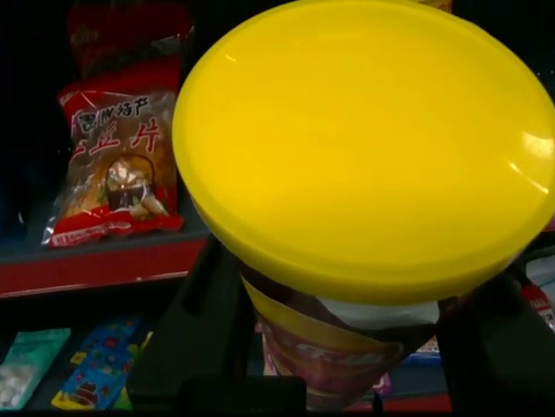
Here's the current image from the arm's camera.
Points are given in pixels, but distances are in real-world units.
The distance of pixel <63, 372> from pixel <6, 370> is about 14.4 centimetres.
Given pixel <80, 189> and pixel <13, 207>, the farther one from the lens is pixel <13, 207>.
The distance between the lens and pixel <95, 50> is 58.1 centimetres.
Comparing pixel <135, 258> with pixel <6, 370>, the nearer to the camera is pixel <135, 258>.
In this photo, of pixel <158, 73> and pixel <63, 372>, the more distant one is pixel <63, 372>.
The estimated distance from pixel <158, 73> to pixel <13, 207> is 27.7 centimetres.
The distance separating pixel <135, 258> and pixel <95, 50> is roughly 34.8 centimetres.
